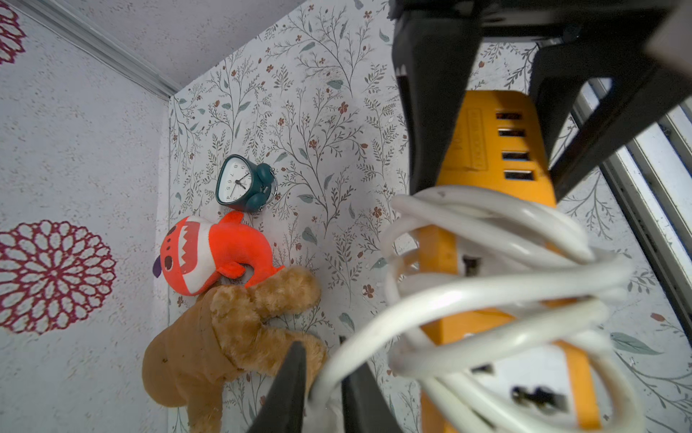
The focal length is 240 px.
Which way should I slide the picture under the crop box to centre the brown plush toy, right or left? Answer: right
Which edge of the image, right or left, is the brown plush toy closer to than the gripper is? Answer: left
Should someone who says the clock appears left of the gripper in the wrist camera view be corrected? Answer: no
